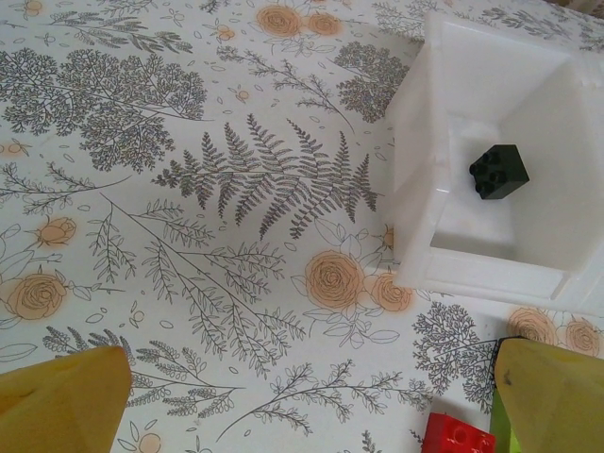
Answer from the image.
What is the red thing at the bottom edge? It is a red toy building brick with studs on top.
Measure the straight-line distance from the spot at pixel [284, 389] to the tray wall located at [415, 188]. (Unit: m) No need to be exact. Roughly 0.14 meters in a straight line.
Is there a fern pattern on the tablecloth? Yes, a fern leaf is printed on the tablecloth.
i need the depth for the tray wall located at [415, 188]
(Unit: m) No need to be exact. The camera is 0.21 meters from the tray wall located at [415, 188].
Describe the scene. A white open container with a small black toy brick inside sits on a surface covered in a pattern of grey leaves and orange flowers. Yellowish gripper fingers show at the lower left and right corners. A red brick and something bright green are partly visible at the bottom right.
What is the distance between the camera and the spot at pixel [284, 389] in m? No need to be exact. Roughly 0.21 meters from the viewpoint.
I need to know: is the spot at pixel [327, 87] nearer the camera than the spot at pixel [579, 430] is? No
